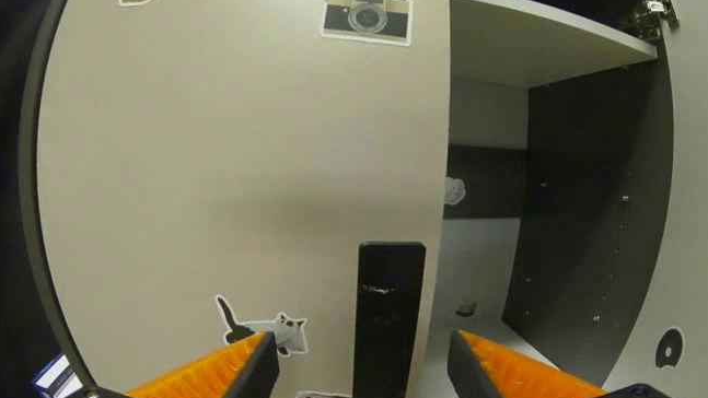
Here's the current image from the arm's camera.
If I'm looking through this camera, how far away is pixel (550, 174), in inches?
15.9 in
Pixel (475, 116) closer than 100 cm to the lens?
yes
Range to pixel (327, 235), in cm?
16.9 cm
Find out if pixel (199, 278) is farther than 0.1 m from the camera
yes
